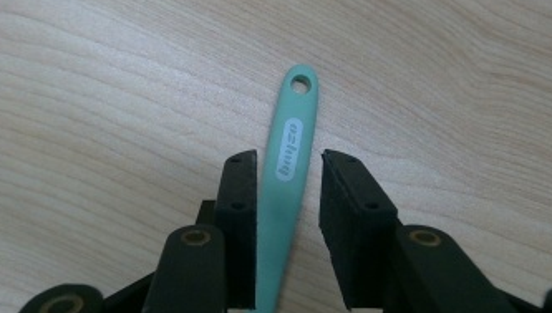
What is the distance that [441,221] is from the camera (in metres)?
0.15

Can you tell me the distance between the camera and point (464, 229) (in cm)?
15.2

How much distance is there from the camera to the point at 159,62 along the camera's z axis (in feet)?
0.48

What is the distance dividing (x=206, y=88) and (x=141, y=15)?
0.133ft

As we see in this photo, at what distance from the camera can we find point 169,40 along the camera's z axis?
5.75 inches

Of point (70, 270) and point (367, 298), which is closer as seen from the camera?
point (367, 298)

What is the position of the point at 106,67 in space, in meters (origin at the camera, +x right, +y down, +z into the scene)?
(-0.069, -0.037, 0.144)

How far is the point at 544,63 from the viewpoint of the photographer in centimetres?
15.6

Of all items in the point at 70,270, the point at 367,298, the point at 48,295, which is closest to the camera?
the point at 48,295

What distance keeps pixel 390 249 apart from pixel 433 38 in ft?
0.37

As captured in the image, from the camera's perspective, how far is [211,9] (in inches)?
5.81

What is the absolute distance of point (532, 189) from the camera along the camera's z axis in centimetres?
15.4

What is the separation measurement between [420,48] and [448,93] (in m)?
0.02

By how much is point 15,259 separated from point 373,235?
141mm

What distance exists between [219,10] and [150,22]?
29 mm

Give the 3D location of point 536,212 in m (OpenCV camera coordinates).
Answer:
(0.108, 0.024, 0.154)

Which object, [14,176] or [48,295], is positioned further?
[14,176]

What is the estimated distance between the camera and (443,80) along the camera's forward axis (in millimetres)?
153

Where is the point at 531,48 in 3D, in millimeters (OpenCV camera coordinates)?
(108, -45, 156)

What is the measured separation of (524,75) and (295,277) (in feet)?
0.42

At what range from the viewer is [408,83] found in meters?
0.15

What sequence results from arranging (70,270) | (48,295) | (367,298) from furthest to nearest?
(70,270) → (367,298) → (48,295)
